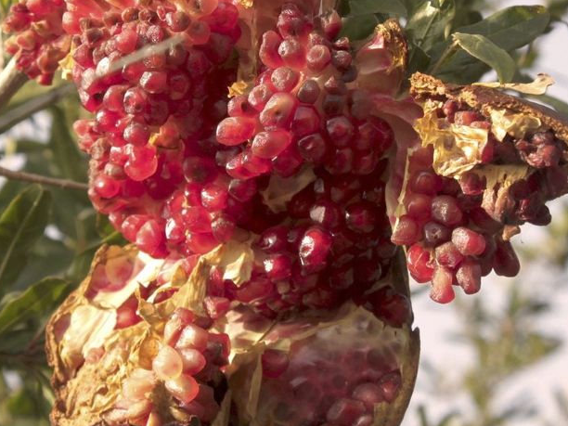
What's the actual width across the cluster of red seeds near (x=471, y=212)? Use mm. No need to be exact. Roughly 43 mm.
How far do you reckon the cluster of red seeds near (x=471, y=212) is from the brown leathery rind near (x=493, y=97)? Use mm. No need to be exact. Roughly 26 mm.
